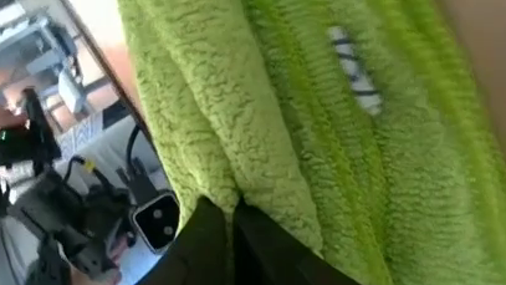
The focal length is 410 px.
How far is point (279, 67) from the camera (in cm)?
9.1
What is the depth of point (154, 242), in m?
0.365
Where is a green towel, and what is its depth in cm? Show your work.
Position in the image: (384, 187)
Edges: (169, 175), (465, 59)
Span in pixels = √((465 - 169)² + (175 - 59)²) = 318 px
Physical span ≈ 6.7 cm
Distance = focal length · physical span / span in pixels = 410 · 6.7 / 318 = 8.6 cm
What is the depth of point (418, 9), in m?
0.079
